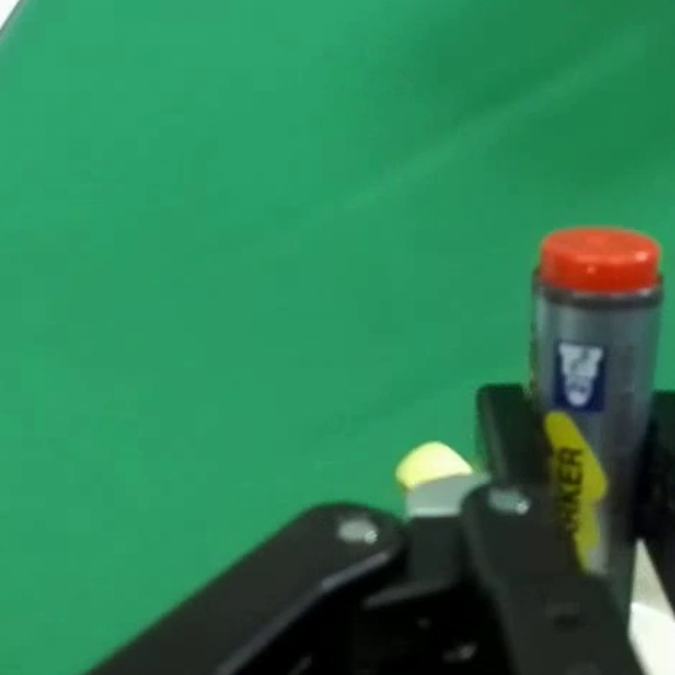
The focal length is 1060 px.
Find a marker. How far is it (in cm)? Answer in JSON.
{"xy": [600, 263], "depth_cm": 14.9}
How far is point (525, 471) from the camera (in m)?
0.14
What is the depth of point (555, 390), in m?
0.16
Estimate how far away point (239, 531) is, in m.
0.36
